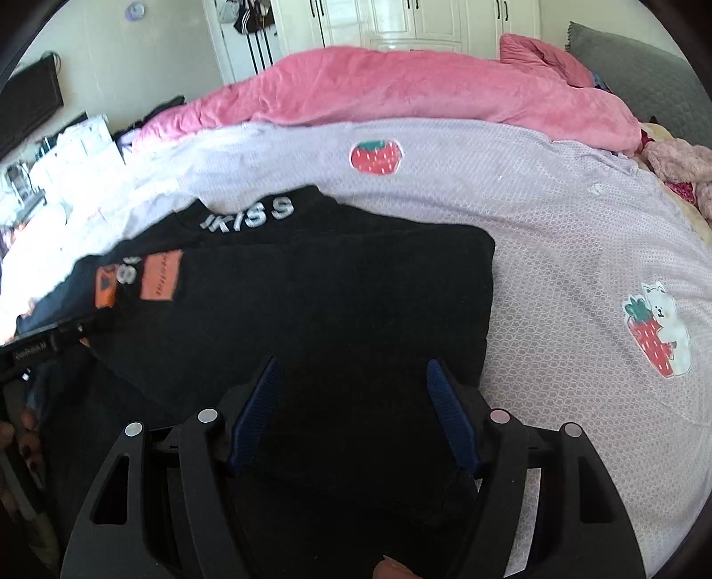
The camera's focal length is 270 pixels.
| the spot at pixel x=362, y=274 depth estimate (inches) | 6 |
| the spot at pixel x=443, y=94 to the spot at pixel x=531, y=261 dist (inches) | 11 |
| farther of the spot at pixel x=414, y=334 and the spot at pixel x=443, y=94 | spot at pixel x=443, y=94 |
